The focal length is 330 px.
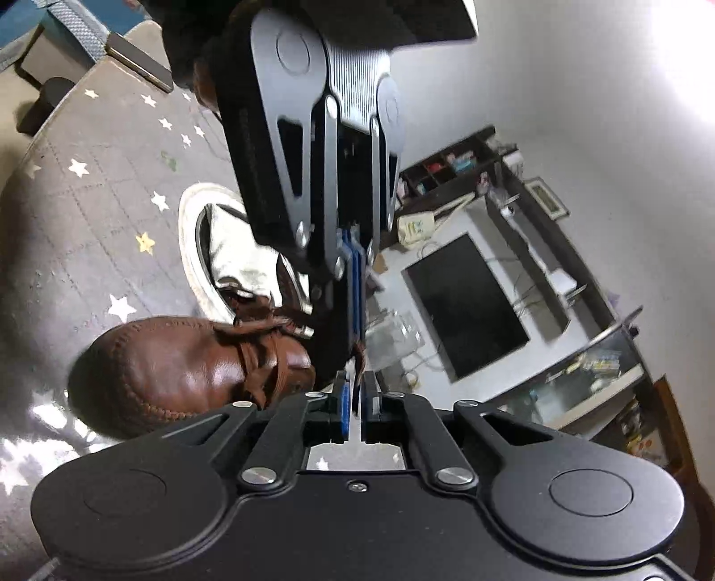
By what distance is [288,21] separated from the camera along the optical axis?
7.2 cm

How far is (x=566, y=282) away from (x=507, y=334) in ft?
1.99

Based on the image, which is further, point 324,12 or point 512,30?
point 512,30

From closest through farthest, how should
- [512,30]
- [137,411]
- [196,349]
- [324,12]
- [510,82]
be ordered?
[324,12]
[137,411]
[196,349]
[512,30]
[510,82]

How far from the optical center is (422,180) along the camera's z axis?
277.2cm

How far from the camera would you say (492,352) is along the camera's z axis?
92.91 inches

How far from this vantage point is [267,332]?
0.24m

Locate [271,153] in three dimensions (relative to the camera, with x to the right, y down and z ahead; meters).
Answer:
(-0.023, -0.039, 0.082)

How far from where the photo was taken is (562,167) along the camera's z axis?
2369mm

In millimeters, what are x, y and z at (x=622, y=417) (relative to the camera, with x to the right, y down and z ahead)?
(1990, 909, 1782)

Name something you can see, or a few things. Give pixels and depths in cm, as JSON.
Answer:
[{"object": "phone", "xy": [138, 63], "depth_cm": 33.4}, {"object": "grey star-patterned mat", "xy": [98, 215], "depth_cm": 22.6}, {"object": "white-soled shoe", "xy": [223, 250], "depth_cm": 39.3}, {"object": "brown leather shoe", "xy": [178, 367], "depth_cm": 18.9}, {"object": "TV", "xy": [464, 304], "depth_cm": 257.1}]

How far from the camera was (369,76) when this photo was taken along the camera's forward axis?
0.12 meters

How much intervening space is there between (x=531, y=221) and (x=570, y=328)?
959 millimetres

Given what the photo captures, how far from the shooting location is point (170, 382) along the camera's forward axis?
0.586 ft

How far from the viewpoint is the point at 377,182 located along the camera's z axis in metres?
0.14

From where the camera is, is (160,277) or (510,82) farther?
(510,82)

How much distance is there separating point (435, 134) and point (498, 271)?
4.230 feet

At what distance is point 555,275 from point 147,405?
8.354ft
